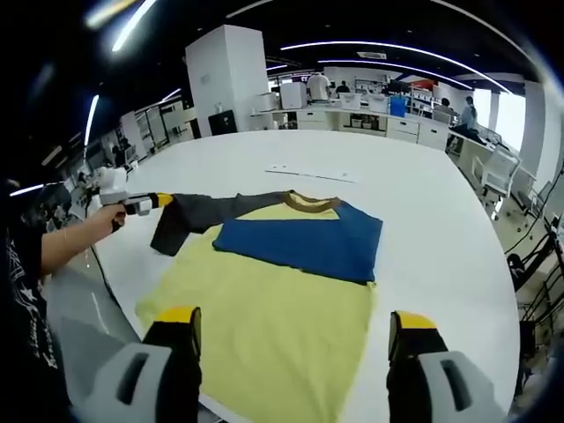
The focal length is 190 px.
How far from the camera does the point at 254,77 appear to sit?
234.7cm

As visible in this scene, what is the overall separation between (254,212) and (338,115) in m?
2.769

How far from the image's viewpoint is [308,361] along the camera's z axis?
0.178m

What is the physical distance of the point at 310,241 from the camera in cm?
32.7

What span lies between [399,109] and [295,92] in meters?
1.353

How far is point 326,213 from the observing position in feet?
1.258

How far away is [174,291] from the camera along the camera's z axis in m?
0.266

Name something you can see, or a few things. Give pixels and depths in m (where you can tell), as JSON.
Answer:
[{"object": "white table", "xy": [423, 203], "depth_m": 0.389}, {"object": "chair", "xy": [493, 172]}, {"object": "thin pale strip", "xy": [310, 173], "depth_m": 0.551}, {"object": "brown collar", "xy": [310, 204], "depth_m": 0.413}, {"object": "blue panel", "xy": [304, 242], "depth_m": 0.327}]

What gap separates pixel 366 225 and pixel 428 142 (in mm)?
2186

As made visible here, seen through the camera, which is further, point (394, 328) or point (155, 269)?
point (155, 269)

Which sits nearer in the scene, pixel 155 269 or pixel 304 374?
pixel 304 374

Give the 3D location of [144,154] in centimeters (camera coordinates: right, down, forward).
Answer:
(-496.4, -239.3, 446.4)

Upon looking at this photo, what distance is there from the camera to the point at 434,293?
8.39 inches

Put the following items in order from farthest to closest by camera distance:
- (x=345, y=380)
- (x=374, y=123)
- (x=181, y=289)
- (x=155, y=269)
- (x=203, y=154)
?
1. (x=374, y=123)
2. (x=203, y=154)
3. (x=155, y=269)
4. (x=181, y=289)
5. (x=345, y=380)

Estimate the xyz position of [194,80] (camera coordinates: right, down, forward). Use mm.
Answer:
(-1679, -2493, 2123)

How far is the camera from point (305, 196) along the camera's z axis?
453 millimetres

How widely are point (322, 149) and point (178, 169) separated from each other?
713 mm

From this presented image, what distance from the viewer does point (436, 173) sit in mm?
517
